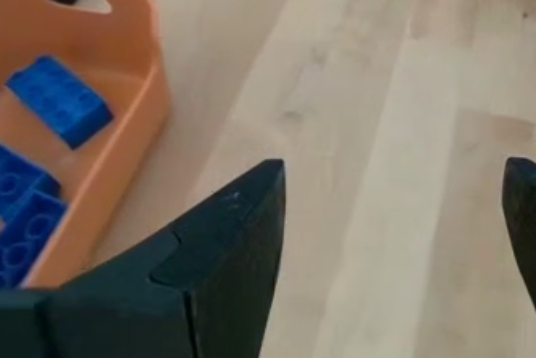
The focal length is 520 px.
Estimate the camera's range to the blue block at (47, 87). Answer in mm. 322 millimetres.
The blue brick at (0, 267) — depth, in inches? 10.1 inches.
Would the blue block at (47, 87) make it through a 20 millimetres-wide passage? No.
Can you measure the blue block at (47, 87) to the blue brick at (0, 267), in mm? 113 millimetres.
